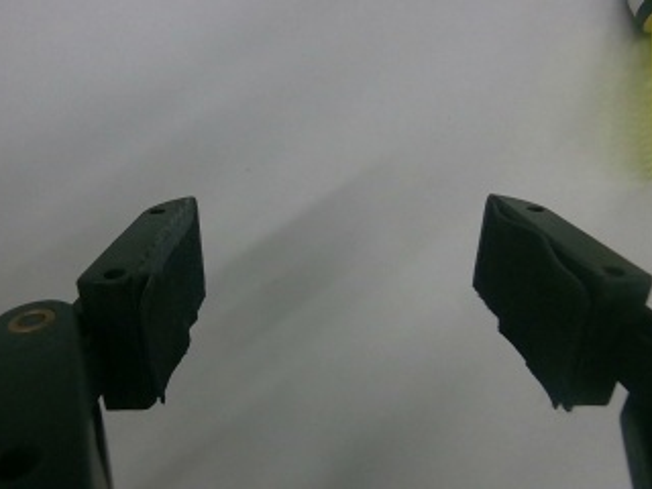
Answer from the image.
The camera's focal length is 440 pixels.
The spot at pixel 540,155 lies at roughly 17.2cm from the camera.
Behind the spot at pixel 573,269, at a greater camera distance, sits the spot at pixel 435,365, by 8.1cm.
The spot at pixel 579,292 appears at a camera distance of 7.5cm.
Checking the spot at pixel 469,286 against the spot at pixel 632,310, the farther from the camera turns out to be the spot at pixel 469,286.
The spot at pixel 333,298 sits 15.6cm from the camera.
